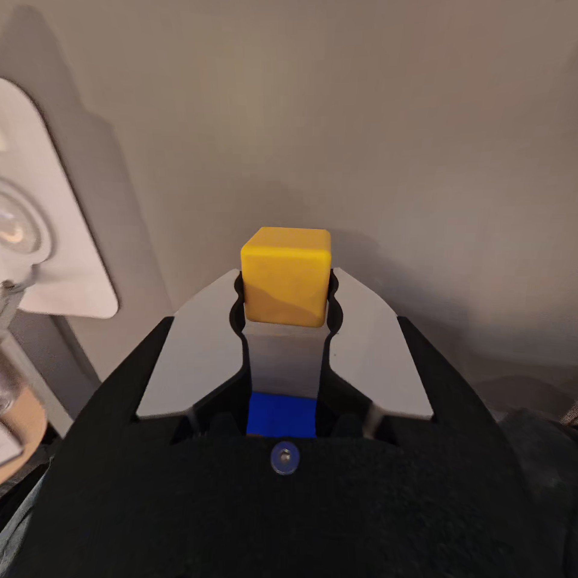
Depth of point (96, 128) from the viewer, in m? 0.198 meters
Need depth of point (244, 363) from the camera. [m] 0.073 meters
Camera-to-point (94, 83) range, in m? 0.183 meters
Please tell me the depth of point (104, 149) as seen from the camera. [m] 0.204 meters
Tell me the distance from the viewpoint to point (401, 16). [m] 0.139 meters
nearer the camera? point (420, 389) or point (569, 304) Point (420, 389)
